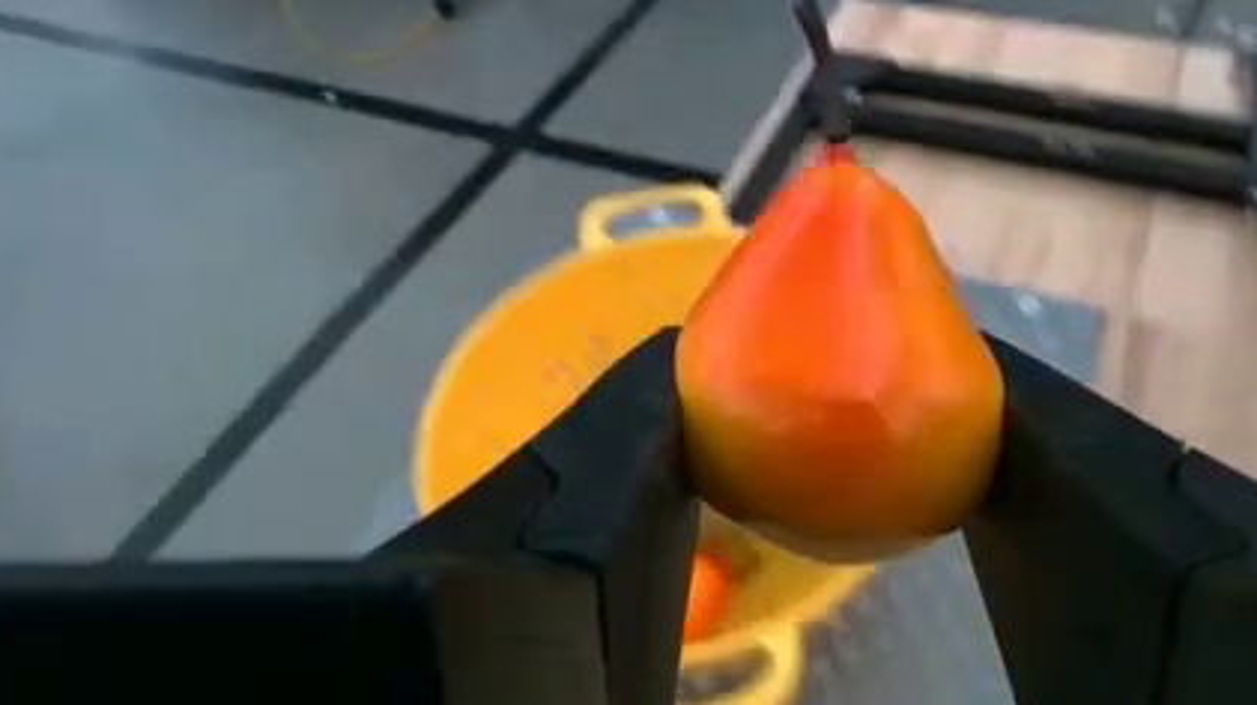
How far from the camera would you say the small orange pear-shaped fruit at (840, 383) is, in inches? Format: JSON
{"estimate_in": 3.0}
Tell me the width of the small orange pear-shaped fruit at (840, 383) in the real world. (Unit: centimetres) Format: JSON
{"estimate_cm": 2.9}
